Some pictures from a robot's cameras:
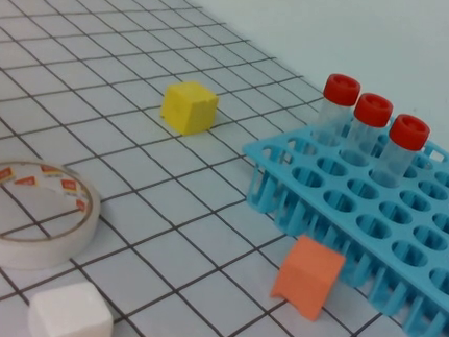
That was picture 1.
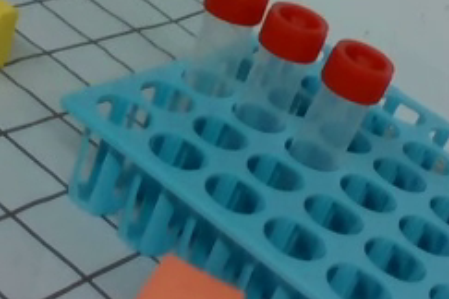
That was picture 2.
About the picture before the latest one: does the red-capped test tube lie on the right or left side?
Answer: Right.
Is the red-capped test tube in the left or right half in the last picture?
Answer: Right.
